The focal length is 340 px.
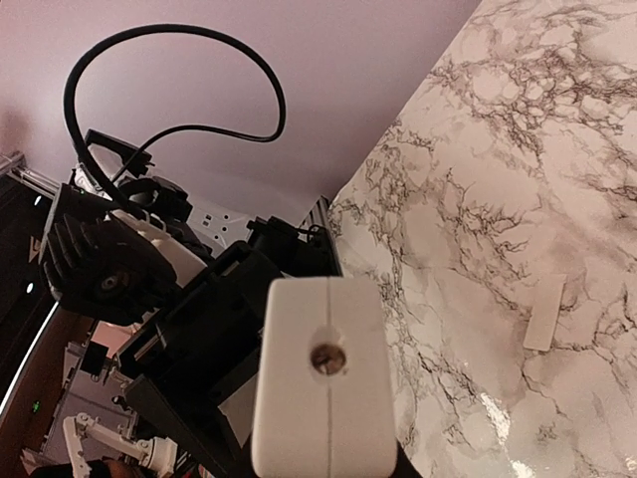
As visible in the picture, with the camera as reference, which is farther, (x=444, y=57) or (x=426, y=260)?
(x=444, y=57)

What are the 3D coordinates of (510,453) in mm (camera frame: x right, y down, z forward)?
(145, 158, 186)

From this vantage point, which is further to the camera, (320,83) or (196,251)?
(320,83)

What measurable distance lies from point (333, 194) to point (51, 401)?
4204 mm

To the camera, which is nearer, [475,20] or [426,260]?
[426,260]

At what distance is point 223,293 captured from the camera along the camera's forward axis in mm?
161

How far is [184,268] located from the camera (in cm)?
18.3

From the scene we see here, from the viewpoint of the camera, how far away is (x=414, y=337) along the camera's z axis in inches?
13.27

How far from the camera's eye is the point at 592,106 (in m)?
0.23

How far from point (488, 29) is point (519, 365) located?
50.9 centimetres

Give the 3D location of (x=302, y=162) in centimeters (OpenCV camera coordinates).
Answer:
(-1.8, -15.4, 70.4)

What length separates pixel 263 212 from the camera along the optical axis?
0.77m

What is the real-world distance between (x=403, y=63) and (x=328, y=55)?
0.480ft

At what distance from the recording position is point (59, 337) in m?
3.42

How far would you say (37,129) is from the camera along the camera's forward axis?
594mm

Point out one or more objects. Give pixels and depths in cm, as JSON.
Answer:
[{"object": "small white flat cover", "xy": [544, 312], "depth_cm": 21.7}]

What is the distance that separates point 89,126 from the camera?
2.014ft

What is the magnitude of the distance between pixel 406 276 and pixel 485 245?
112 mm
